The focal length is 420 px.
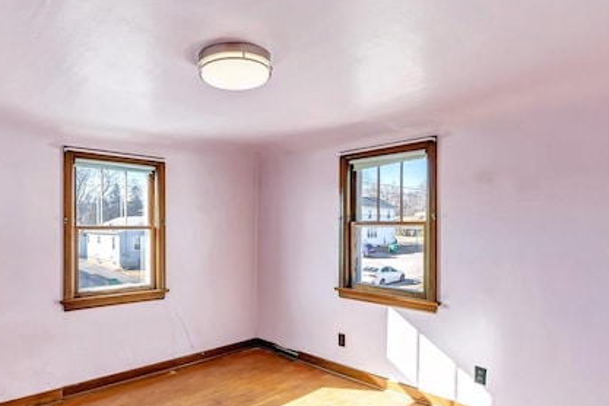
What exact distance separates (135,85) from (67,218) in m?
1.62

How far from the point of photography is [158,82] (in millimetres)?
2340

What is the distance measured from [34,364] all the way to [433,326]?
321 cm

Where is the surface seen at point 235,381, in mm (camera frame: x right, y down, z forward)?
(-641, 1650, 3697)

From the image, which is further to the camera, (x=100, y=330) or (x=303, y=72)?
(x=100, y=330)

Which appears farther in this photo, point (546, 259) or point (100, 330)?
point (100, 330)

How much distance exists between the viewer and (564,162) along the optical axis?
2858 mm

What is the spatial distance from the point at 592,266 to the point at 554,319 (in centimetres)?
41

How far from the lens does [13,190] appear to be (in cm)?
304

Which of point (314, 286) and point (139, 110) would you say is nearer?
point (139, 110)

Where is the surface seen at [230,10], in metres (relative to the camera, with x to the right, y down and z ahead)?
(-0.29, -0.73, 1.61)

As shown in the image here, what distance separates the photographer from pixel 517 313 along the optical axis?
300cm

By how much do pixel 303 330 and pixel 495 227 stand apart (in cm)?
218

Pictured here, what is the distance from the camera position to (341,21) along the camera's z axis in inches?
68.6

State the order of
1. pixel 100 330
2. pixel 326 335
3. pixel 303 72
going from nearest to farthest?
1. pixel 303 72
2. pixel 100 330
3. pixel 326 335

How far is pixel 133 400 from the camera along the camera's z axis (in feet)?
10.5

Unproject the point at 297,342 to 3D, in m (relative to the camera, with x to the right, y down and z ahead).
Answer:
(-0.09, 1.50, 4.40)

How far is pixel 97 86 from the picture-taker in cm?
237

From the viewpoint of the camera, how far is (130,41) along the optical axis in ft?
5.97

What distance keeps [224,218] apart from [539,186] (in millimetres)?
2953

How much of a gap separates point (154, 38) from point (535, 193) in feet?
8.42

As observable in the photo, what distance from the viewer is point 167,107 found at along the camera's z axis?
2.82 metres

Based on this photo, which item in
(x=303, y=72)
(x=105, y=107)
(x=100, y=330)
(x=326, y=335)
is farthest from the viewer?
(x=326, y=335)
